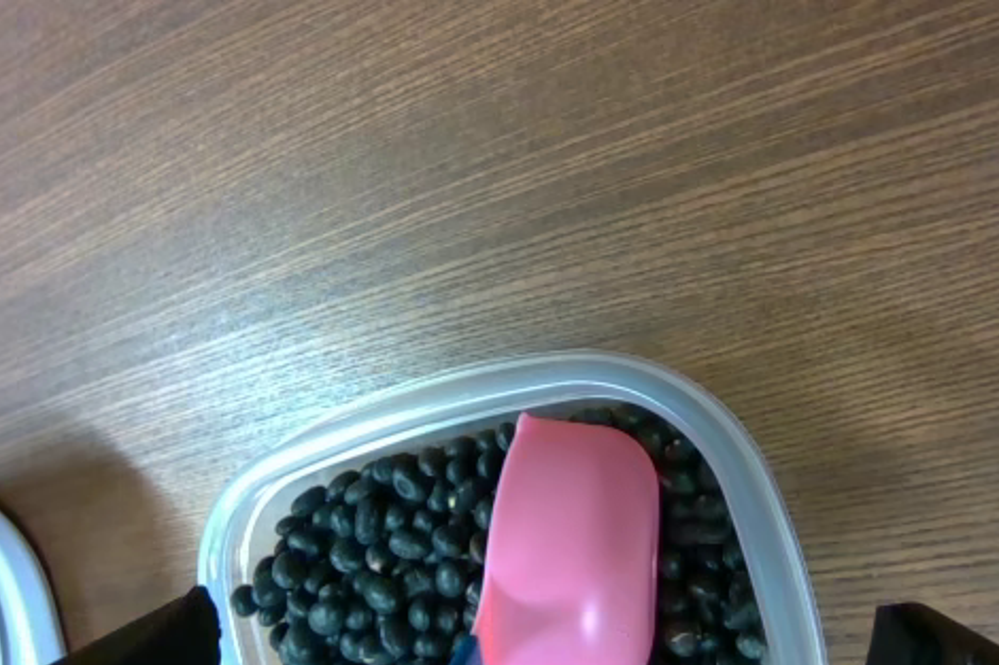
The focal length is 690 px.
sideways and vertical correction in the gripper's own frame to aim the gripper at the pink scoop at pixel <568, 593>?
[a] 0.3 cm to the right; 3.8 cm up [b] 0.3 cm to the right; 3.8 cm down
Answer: b
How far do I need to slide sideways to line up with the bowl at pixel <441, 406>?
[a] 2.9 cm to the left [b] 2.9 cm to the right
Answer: a
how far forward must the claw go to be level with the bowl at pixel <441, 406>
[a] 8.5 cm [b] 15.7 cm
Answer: a
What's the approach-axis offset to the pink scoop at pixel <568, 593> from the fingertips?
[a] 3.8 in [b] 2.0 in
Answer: b
